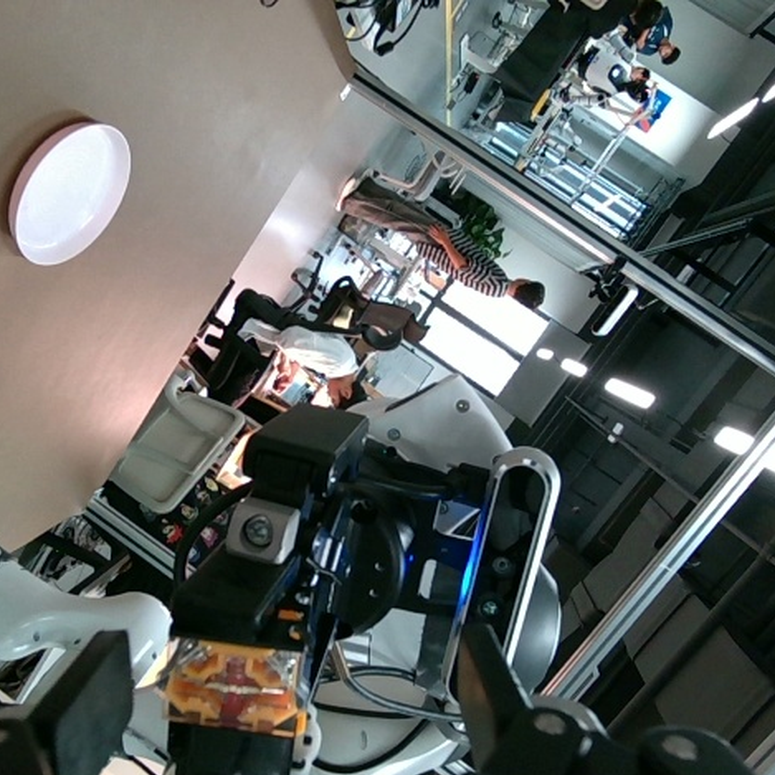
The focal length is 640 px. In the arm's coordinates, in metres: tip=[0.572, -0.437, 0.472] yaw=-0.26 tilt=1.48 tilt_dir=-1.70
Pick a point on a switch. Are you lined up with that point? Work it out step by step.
Switch: at (235, 688)
Going straight down, the gripper lands: left of the image
Gap right in the image ≈ -0.021 m (as if seen from straight overhead; perspective puts the point's pixel right of the landing spot)
Gap up in the image ≈ -0.009 m
Image right, in the arm's axes = (cos(yaw), sin(yaw)) = (cos(-0.26), sin(-0.26)) = (0.966, -0.257)
Image up, in the arm's axes = (-sin(yaw), cos(yaw)) = (0.257, 0.966)
Move = gap right · image right + gap up · image up = -0.021 · (0.966, -0.257) + (-0.009) · (0.257, 0.966) = (-0.023, -0.003) m
New position = tip + move = (0.572, -0.437) + (-0.023, -0.003) = (0.549, -0.440) m
Distance to move = √((-0.023)² + (-0.003)²) = 0.023 m
Lined up (within 0.02 m)? 0.023 ≥ 0.02, so no
